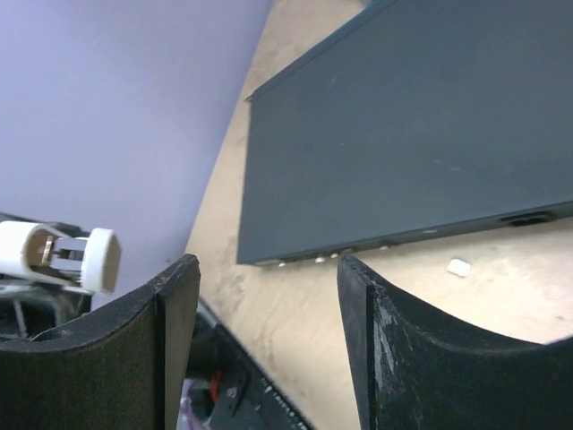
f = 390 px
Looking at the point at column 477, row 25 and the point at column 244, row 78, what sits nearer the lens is the point at column 477, row 25.
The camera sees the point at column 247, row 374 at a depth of 536 millimeters.
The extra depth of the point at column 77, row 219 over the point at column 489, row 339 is 637 millimeters.
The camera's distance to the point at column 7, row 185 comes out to 633 millimeters.
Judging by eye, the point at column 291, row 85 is 562 millimeters from the camera.
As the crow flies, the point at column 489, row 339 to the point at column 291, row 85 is 535 millimeters.
